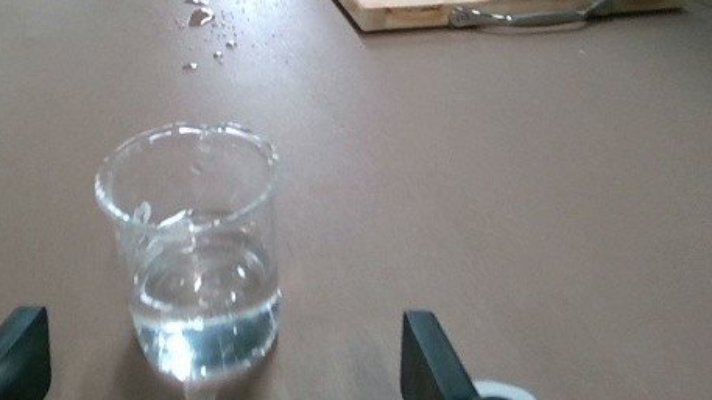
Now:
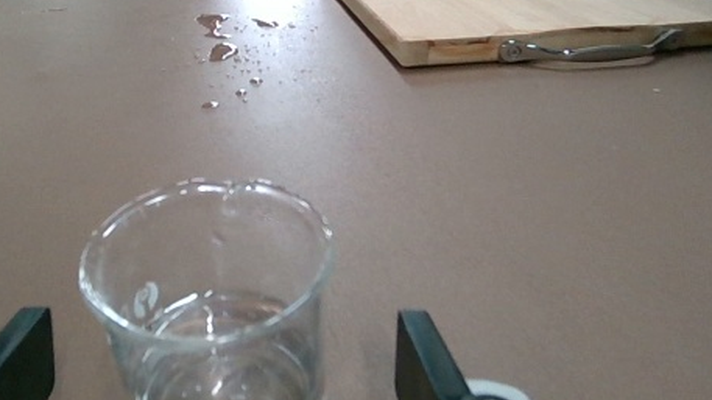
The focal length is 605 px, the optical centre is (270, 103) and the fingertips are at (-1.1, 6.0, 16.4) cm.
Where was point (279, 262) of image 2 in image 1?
[242, 184]
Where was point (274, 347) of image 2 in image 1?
[240, 253]
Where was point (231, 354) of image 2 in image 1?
[207, 255]
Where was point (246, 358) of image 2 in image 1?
[219, 260]
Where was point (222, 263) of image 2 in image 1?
[200, 188]
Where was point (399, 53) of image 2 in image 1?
[360, 19]
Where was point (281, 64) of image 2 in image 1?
[254, 29]
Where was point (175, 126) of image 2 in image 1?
[158, 86]
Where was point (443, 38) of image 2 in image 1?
[399, 5]
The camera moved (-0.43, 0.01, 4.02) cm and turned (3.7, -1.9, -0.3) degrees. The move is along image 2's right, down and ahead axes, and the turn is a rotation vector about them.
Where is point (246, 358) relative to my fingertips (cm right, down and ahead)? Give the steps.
In image 1: (219, 260)
Lens distortion: small
Corrected for the turn = (219, 260) rotated by (-3.7, 1.9, 0.3) degrees = (237, 302)
Disparity in y = 302 - 358 = -56 px
Pixels from centre = 302 - 103 = 199 px
Depth = (focal length × move down - pixels from centre × move ahead) / disparity = (605 × 0.01 - 199 × 4.02) / (-56) = (6.05 - 799.98) / (-56) = -793.93 / (-56) = 14.2 cm
Right of the camera = (x - centre x) × depth / focal length = (246 - 270) × 14.2 / 605 = -0.6 cm
Down from the camera = (y - centre y) × depth / focal length = (358 - 103) × 14.2 / 605 = 6.0 cm
From the fingertips = (right, down, depth) - fingertips = (-0.6, 6.0, 14.2) - (-1.1, 6.0, 16.4) = (0.5, 0.0, -2.2) cm
Between the fingers? yes
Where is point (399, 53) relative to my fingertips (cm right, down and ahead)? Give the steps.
In image 1: (360, 19)
Lens distortion: small
Corrected for the turn = (360, 19) rotated by (-3.7, 1.9, 0.3) degrees = (380, 59)
Disparity in x = 380 - 399 = -19 px
Pixels from centre = 380 - 270 = 110 px
Depth = (focal length × move right - pixels from centre × move ahead) / disparity = (605 × (-0.43) - 110 × 4.02) / (-19) = (-260.15 - 442.2) / (-19) = -702.35 / (-19) = 37.0 cm
Right of the camera = (x - centre x) × depth / focal length = (399 - 270) × 37.0 / 605 = 7.9 cm
Down from the camera = (y - centre y) × depth / focal length = (53 - 103) × 37.0 / 605 = -3.1 cm
From the fingertips = (right, down, depth) - fingertips = (7.9, -3.1, 37.0) - (-1.1, 6.0, 16.4) = (9.0, -9.1, 20.6) cm
Between the fingers? no
